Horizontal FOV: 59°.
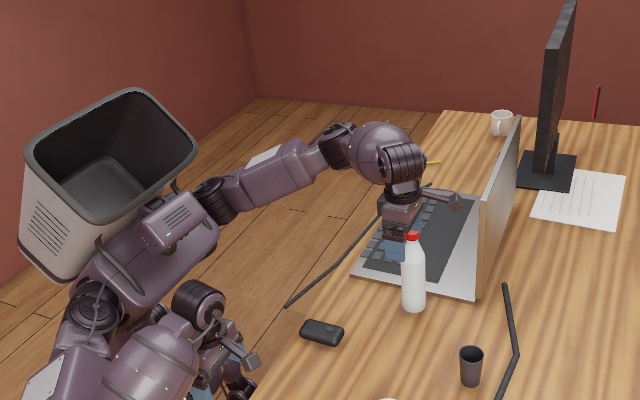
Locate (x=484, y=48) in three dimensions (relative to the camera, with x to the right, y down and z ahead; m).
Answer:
(1.121, -1.032, 3.826)

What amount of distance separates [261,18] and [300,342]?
3583mm

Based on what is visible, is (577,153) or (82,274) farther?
(577,153)

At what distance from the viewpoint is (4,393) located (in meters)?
2.347

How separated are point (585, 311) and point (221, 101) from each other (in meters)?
3.547

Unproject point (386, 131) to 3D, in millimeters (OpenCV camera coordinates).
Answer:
(129, -133, 1092)

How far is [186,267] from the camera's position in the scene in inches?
50.83

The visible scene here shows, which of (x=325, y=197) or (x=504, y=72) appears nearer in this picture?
(x=325, y=197)

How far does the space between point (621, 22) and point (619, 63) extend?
0.255m

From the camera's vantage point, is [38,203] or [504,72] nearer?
[38,203]

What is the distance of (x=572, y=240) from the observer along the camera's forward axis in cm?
161.9

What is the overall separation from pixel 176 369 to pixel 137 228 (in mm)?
418

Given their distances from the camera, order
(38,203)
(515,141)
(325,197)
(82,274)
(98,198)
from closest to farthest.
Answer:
(38,203) < (82,274) < (98,198) < (515,141) < (325,197)

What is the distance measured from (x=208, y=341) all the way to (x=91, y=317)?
312 millimetres

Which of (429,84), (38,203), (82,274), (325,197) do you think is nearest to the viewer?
(38,203)

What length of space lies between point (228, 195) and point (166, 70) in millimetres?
2692

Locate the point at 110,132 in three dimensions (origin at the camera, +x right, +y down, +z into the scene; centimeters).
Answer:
(-50.0, -16.1, 134.0)

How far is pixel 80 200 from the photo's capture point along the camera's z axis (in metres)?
1.316

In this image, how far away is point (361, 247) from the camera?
5.568 feet

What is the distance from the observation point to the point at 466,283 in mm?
1491

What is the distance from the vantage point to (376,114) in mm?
4332

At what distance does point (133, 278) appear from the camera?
118.7 cm

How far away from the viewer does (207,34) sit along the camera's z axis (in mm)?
4172
